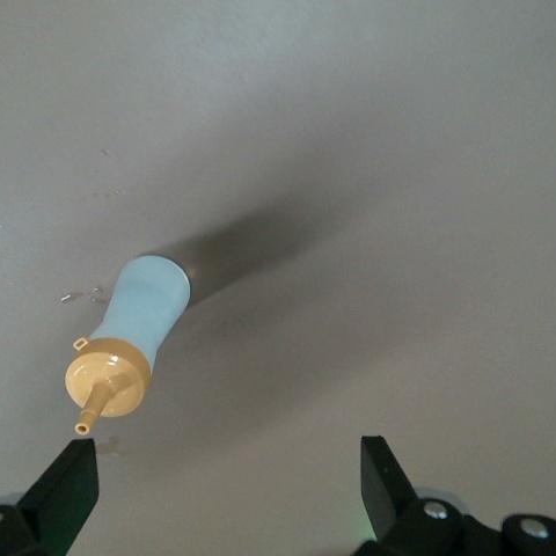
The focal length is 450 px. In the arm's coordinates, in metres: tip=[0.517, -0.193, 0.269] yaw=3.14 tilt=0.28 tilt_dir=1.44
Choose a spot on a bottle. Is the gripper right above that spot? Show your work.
Bottle: pixel (109, 375)
Where the gripper would land: (255, 228)
Offset right in the picture ≈ -0.093 m
Offset up in the picture ≈ -0.054 m
Picture right, in the arm's axes = (cos(yaw), sin(yaw)) = (cos(3.14), sin(3.14)) = (-1.000, 0.002)
Picture up, in the arm's axes = (-sin(yaw), cos(yaw)) = (-0.002, -1.000)
Move = offset right × picture right + offset up × picture up = -0.093 × (-1.000, 0.002) + (-0.054) × (-0.002, -1.000) = (0.093, 0.054) m
New position = tip + move = (0.517, -0.193) + (0.093, 0.054) = (0.610, -0.139) m
Distance to move = √(0.093² + 0.054²) = 0.108 m
Lined up (within 0.02 m)? 0.108 ≥ 0.02, so no
